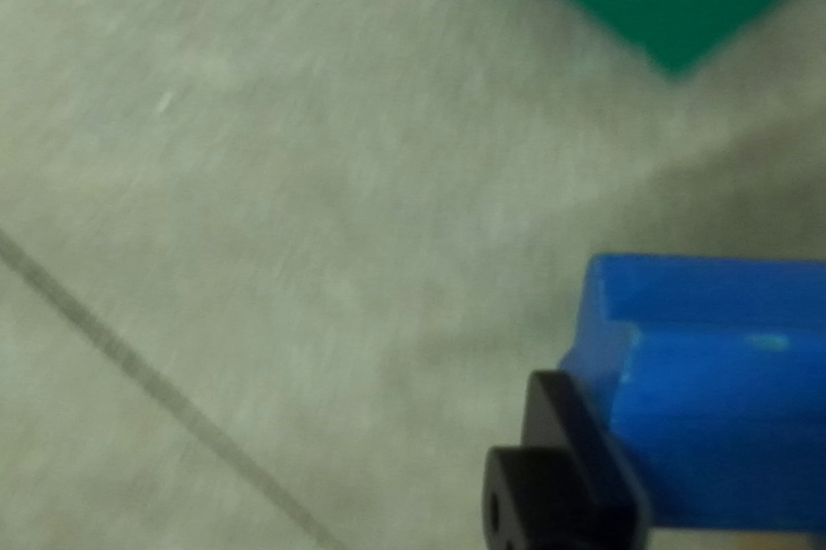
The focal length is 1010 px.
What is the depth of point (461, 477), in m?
0.301
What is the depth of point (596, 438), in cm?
13.3
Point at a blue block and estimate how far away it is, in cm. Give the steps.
Position in the image: (743, 366)
Opposite edges: (745, 528), (757, 260)
Size in pixels = sqrt((757 - 745)^2 + (528 - 260)^2) = 268 px
Real size ≈ 3.9 cm
Depth = focal length * real size / size in pixels = 1010 * 3.9 / 268 = 14.7 cm
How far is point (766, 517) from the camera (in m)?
0.140
